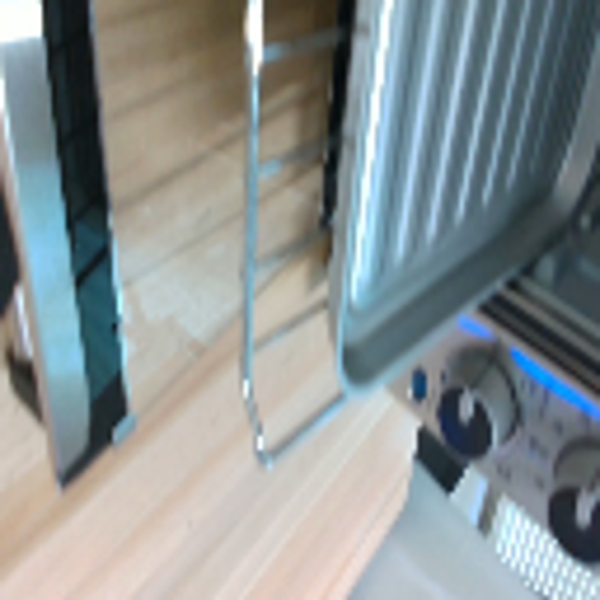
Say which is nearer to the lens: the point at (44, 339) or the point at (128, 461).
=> The point at (44, 339), it seems.
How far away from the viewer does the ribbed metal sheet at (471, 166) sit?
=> It's 25.0 cm away.
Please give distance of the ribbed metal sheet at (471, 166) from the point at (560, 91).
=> Approximately 7.2 cm.
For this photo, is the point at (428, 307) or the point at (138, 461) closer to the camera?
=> That's the point at (428, 307).
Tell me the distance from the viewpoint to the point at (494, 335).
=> Depth: 27.8 cm.
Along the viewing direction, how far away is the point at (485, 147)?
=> Looks like 25.3 cm.
